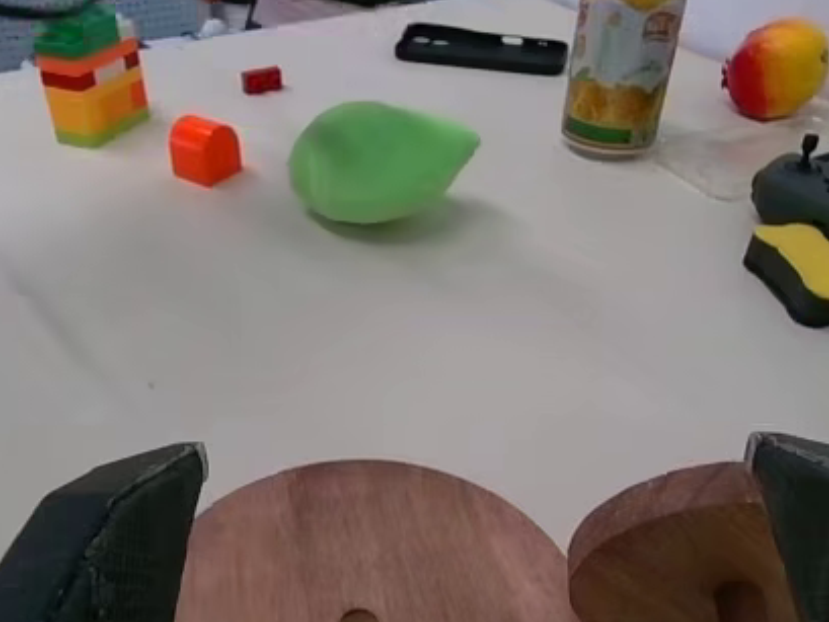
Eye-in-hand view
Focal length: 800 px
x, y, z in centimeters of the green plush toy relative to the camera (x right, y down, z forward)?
(-1.4, -12.4, 41.7)
